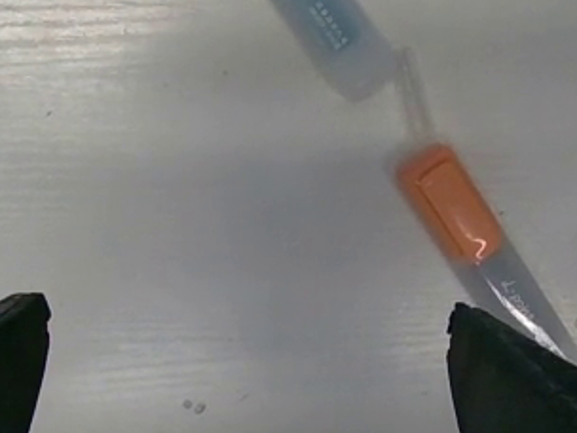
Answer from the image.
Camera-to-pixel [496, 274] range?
around 293 mm
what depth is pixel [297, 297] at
around 295 mm
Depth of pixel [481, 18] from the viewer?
around 282 mm
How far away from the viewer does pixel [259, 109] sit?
around 277 mm
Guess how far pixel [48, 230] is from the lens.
around 274 mm
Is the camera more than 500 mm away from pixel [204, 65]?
nope
